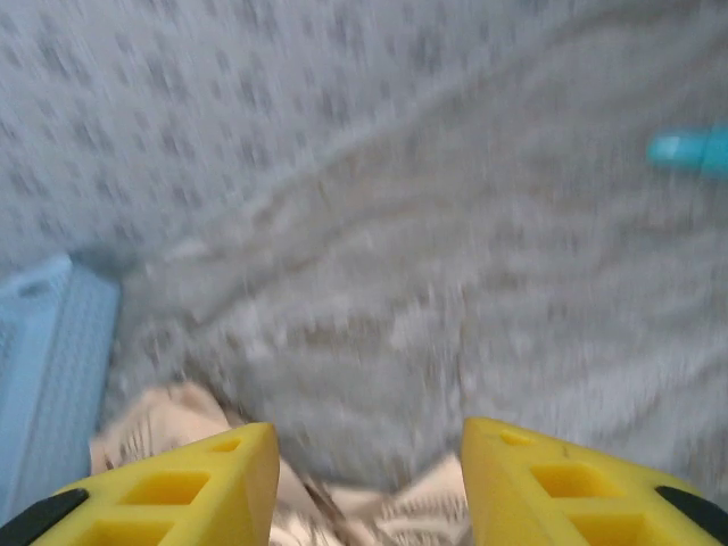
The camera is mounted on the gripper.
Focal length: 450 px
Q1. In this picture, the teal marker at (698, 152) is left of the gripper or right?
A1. Right.

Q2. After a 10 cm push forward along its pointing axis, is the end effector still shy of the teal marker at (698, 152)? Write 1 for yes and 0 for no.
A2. 1

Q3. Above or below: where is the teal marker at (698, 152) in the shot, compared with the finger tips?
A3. Above.

